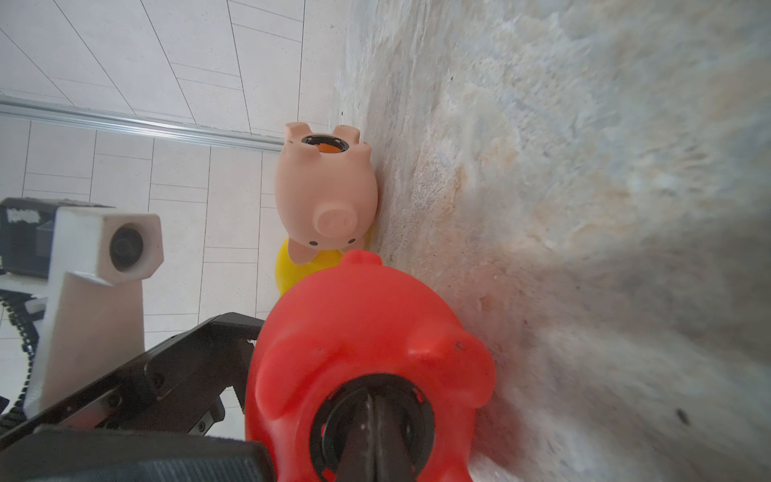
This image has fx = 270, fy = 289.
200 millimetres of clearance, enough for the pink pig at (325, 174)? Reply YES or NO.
YES
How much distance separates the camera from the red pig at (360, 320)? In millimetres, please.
It's about 87 millimetres away.
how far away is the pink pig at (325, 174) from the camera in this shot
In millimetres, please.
Maybe 232 millimetres.
